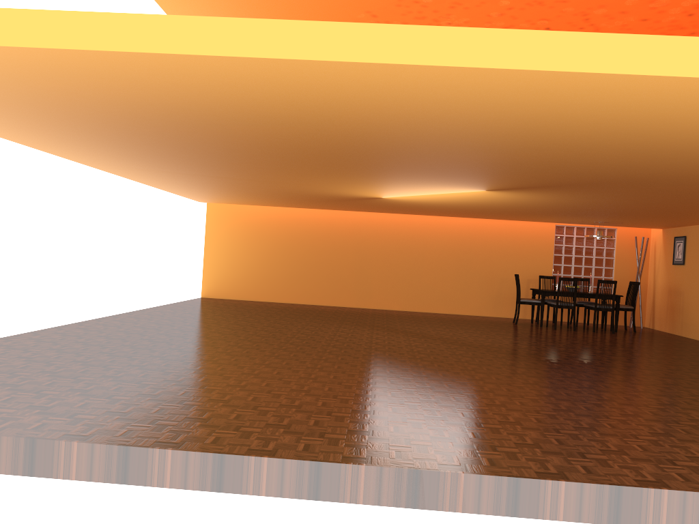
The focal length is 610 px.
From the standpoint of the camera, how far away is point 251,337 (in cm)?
628

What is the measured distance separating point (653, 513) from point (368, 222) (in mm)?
8693

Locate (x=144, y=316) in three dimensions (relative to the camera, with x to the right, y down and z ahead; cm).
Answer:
(-255, 68, 751)

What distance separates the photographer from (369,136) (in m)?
4.10

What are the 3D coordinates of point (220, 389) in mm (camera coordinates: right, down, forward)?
(-815, 807, 3815)

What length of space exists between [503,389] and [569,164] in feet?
5.92

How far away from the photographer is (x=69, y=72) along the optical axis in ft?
9.88

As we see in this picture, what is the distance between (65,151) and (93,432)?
12.1 feet

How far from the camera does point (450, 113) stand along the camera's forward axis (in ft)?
11.0

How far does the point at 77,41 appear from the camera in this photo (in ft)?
8.67

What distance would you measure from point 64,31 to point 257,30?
85 cm

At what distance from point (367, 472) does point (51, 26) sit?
237 centimetres

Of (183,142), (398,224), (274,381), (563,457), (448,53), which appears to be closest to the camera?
(448,53)

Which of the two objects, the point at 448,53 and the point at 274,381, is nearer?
the point at 448,53

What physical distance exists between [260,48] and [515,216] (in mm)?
7650

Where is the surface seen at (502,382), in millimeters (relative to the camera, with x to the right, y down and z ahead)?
(1180, 927, 4659)

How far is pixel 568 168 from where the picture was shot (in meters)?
4.87

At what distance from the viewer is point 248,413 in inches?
130

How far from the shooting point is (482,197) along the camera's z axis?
728cm

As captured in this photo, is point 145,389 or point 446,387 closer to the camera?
point 145,389

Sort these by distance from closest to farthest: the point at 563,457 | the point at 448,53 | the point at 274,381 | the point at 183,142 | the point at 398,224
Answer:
1. the point at 448,53
2. the point at 563,457
3. the point at 274,381
4. the point at 183,142
5. the point at 398,224

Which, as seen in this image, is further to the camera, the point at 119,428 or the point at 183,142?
the point at 183,142

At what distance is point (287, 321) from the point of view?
8.07 meters
